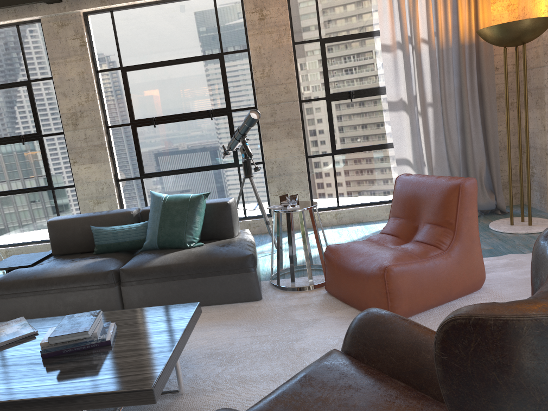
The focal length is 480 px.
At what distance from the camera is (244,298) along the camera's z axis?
11.5 ft

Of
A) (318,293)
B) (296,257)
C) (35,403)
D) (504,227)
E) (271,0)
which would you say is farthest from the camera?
(271,0)

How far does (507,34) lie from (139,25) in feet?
12.2

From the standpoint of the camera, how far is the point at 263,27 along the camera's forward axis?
518 cm

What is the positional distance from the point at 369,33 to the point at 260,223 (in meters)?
2.42

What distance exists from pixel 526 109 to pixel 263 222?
2894mm

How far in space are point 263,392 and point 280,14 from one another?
13.4 ft

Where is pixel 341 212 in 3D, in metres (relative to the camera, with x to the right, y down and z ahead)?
(0.77, 0.08, 5.52)

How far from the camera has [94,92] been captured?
17.8ft

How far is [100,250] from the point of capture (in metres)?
3.95

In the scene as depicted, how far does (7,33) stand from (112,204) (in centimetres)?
223

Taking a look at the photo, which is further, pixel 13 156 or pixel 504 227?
pixel 13 156

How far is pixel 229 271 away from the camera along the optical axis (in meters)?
3.49

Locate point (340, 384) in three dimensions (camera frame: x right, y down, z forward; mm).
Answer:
(214, 575, 1546)

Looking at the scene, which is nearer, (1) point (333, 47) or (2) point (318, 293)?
(2) point (318, 293)

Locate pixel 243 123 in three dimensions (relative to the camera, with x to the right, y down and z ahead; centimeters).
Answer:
(-29, -79, 467)

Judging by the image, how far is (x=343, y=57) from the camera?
5.26 meters

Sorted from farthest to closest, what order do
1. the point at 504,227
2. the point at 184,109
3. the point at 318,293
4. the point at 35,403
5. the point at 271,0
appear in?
the point at 184,109, the point at 271,0, the point at 504,227, the point at 318,293, the point at 35,403

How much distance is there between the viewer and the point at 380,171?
5.47 m

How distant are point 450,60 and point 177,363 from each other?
4165 millimetres

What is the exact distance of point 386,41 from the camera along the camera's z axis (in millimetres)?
5015

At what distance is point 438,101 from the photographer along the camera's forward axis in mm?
5025

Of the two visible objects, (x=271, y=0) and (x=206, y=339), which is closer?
(x=206, y=339)
